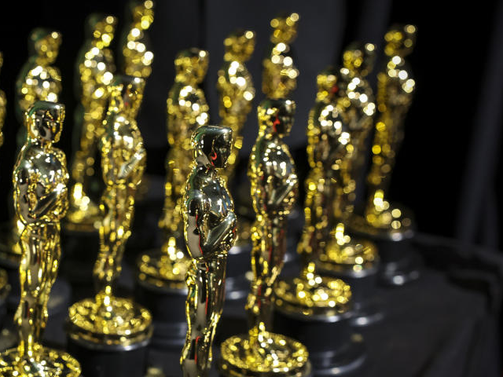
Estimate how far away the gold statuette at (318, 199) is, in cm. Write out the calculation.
Edge pixels: (323, 72), (323, 320)
Real size ≈ 25.6 cm
Size in the image = 320 − 72 = 248 px
Focal length ≈ 1760 px
Distance = focal length × real size ÷ size in the image = 1760 × 25.6 ÷ 248 = 181.7 cm
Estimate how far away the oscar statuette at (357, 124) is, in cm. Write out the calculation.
Edge pixels: (345, 52), (354, 326)
Real size ≈ 31.4 cm
Size in the image = √((354 − 345)² + (326 − 52)²) = 274 px
Distance = focal length × real size ÷ size in the image = 1760 × 31.4 ÷ 274 = 201.7 cm
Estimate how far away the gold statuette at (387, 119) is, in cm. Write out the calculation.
Edge pixels: (391, 28), (387, 237)
Real size ≈ 24.9 cm
Size in the image = √((391 − 387)² + (237 − 28)²) = 209 px
Distance = focal length × real size ÷ size in the image = 1760 × 24.9 ÷ 209 = 209.7 cm
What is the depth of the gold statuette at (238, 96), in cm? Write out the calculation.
Edge pixels: (231, 34), (228, 180)
Real size ≈ 15.9 cm
Size in the image = √((231 − 228)² + (180 − 34)²) = 146 px
Distance = focal length × real size ÷ size in the image = 1760 × 15.9 ÷ 146 = 191.7 cm
